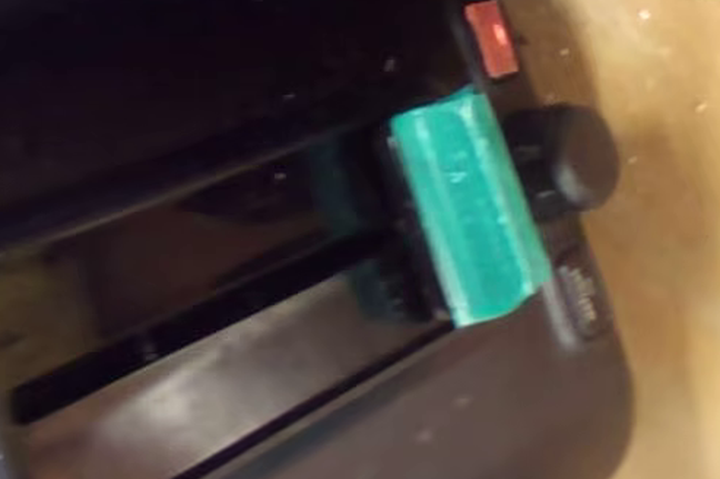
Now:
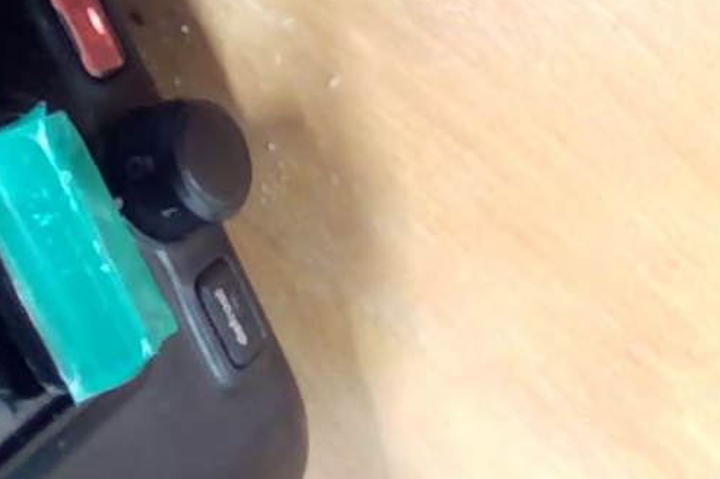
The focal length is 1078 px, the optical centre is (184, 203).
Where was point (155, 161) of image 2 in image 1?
[540, 149]
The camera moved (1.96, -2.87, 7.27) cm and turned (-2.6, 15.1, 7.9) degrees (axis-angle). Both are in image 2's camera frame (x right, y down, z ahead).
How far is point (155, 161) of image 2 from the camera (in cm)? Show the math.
In image 1: (540, 149)
Lens distortion: small
Without the rotation = (540, 149) rotated by (2.6, -15.1, -7.9) degrees = (232, 76)
Parallax in y = 76 − 161 = -85 px
Pixels from centre = 76 − 203 = -127 px
Depth = (focal length × move down − pixels from centre × move ahead) / parallax = (1078 × (-2.87) − (-127) × 7.27) / (-85) = (-3093.86 − (-923.29)) / (-85) = -2170.57 / (-85) = 25.5 cm
